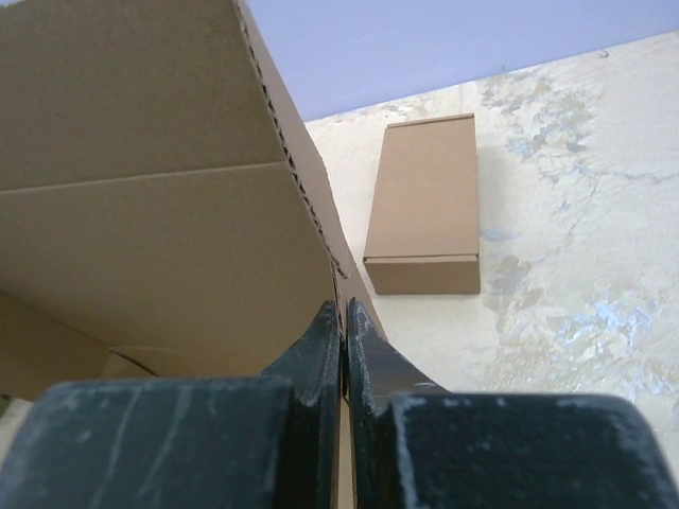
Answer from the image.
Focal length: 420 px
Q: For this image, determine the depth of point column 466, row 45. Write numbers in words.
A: twenty inches
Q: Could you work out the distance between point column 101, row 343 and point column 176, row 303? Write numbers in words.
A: five inches
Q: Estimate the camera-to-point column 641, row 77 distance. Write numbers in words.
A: eighteen inches
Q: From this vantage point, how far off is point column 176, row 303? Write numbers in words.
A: ten inches
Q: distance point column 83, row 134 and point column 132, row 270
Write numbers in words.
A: four inches
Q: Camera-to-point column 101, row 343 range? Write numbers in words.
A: thirteen inches
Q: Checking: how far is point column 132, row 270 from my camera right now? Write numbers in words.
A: nine inches
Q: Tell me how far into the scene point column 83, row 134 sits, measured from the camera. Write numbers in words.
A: six inches
